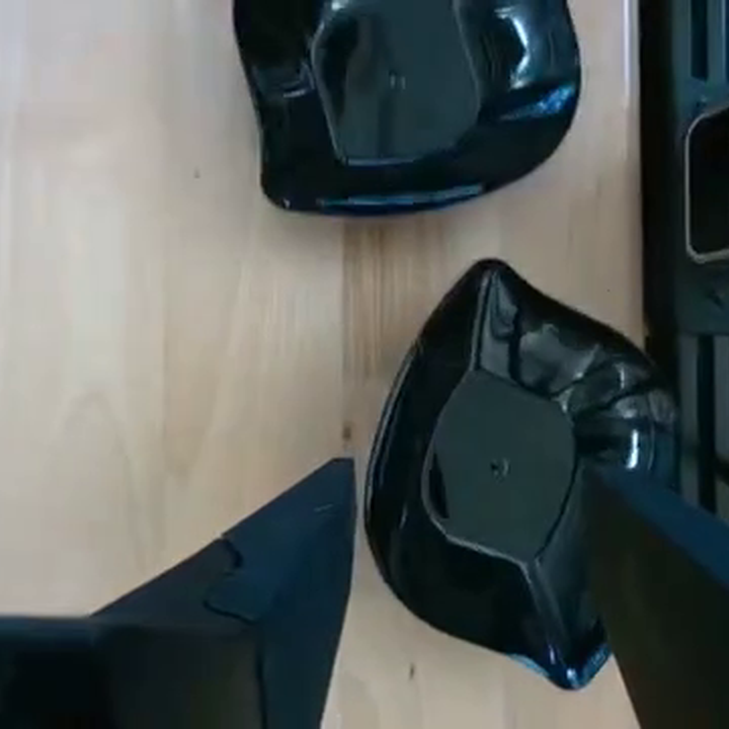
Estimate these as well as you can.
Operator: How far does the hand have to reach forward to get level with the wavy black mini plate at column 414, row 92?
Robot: 6.0 cm
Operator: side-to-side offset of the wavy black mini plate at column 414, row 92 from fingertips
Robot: left: 0.4 cm
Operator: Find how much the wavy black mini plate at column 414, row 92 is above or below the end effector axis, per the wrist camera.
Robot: up: 6.4 cm
